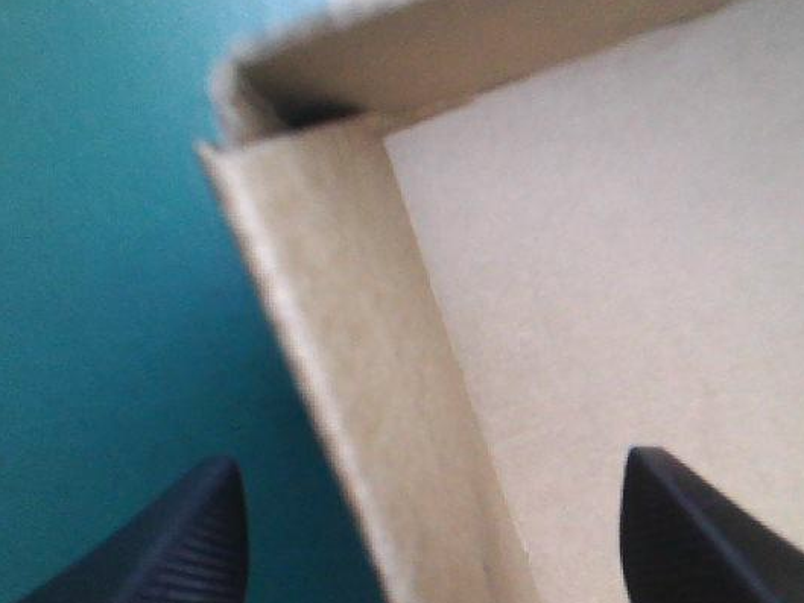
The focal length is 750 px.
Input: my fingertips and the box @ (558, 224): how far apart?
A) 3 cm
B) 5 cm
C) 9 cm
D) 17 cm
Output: C
